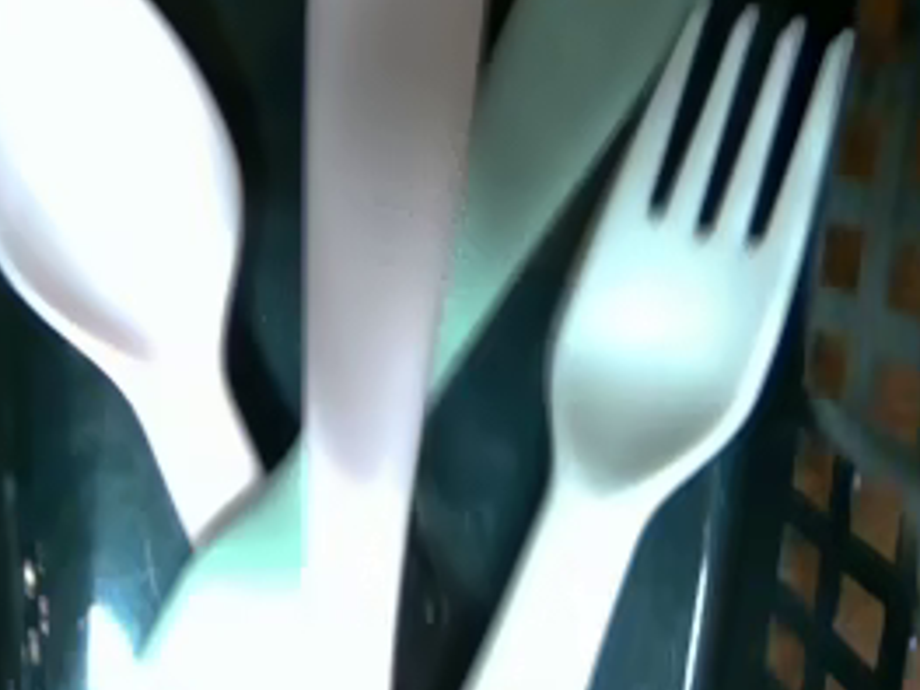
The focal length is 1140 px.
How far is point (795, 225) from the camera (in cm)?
13.3
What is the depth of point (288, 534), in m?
0.138
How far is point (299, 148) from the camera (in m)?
0.140
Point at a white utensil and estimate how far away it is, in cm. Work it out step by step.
Location: (82, 117)
Edge pixels: (0, 263), (232, 157)
Size in the image = sqrt((232 - 0)**2 + (263 - 157)**2) = 255 px
Actual size ~ 3.2 cm
Distance = focal length * actual size / size in the image = 1140 * 3.2 / 255 = 14.3 cm
